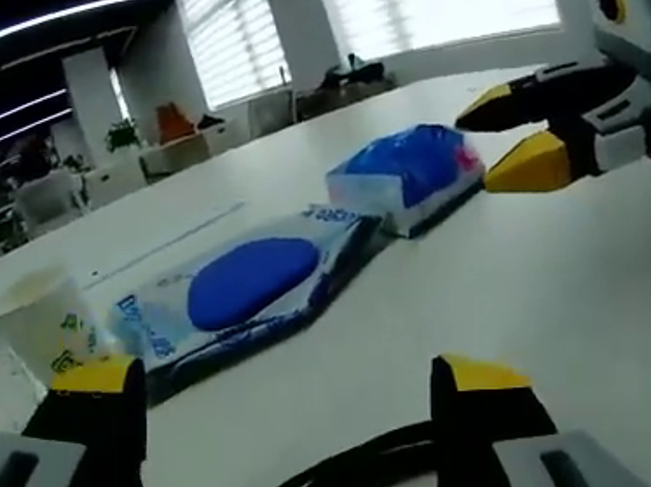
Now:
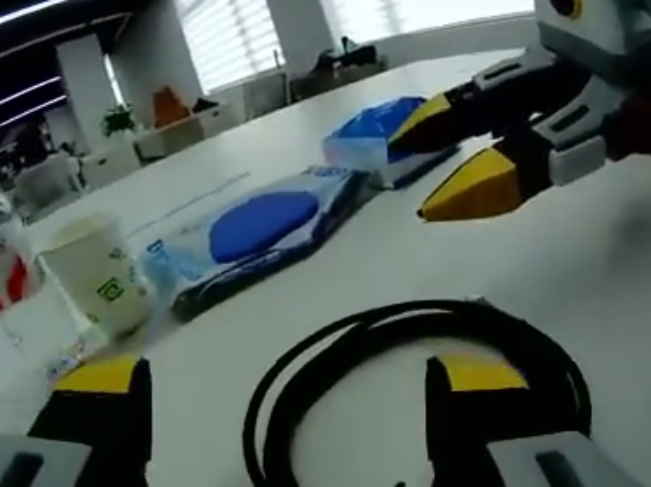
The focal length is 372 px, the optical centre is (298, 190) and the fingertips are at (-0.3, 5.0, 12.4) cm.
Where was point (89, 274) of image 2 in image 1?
[41, 344]
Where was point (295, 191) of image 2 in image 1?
[294, 238]
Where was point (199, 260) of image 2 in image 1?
[176, 324]
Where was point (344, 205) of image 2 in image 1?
[350, 260]
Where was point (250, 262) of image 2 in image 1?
[231, 337]
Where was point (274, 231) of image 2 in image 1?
[266, 291]
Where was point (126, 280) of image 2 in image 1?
[84, 351]
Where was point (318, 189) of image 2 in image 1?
[320, 238]
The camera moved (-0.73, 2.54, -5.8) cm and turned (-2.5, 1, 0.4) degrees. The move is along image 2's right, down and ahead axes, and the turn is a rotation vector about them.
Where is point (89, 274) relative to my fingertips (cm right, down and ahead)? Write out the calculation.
Same point in image 1: (41, 344)
Lens distortion: too large to triangulate
Estimated depth ~ 21.9 cm
Right of the camera ~ -14.2 cm
Down from the camera ~ 5.7 cm
Offset = (right, down, depth) - fingertips = (-14.2, 5.7, 21.9) - (-0.3, 5.0, 12.4) = (-13.9, 0.7, 9.5) cm
Between the fingers? no
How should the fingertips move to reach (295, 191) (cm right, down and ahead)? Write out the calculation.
Same point in image 1: (294, 238)
Lens distortion: small
With the camera's turn undone = (294, 238) rotated by (2.5, -1, -0.4) degrees = (288, 222)
Shift in y = 222 - 191 = 31 px
Pixels from centre = 222 - 190 = 32 px
Depth = (focal length * move down - pixels from centre * move ahead) / shift = (372 * 2.54 - 32 * (-5.8)) / 31 = (944.88 - (-185.6)) / 31 = 1130.48 / 31 = 36.5 cm
Right of the camera = (x - centre x) * depth / focal length = (295 - 298) * 36.5 / 372 = -0.3 cm
Down from the camera = (y - centre y) * depth / focal length = (191 - 190) * 36.5 / 372 = 0.1 cm
Offset = (right, down, depth) - fingertips = (-0.3, 0.1, 36.5) - (-0.3, 5.0, 12.4) = (0.0, -4.9, 24.1) cm
Between the fingers? no
